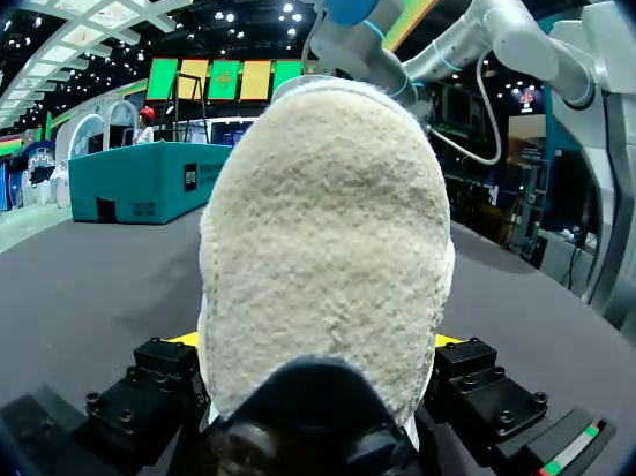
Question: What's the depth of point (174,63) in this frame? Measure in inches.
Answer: 177.6 inches

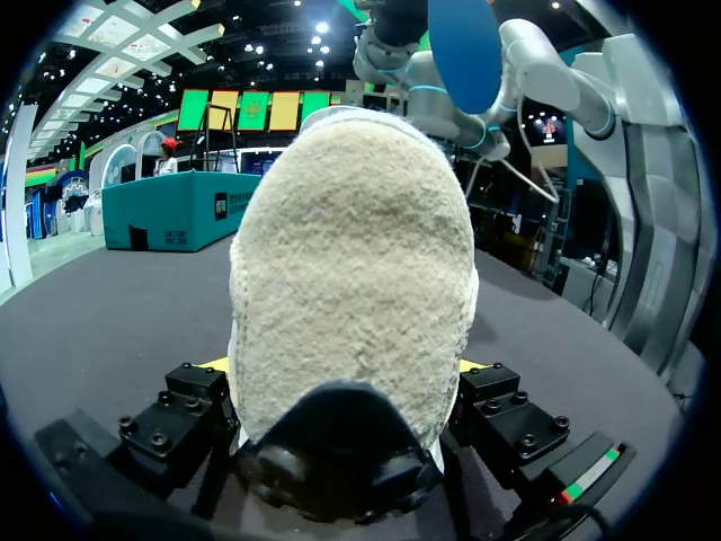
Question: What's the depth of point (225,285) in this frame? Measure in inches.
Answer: 9.5 inches

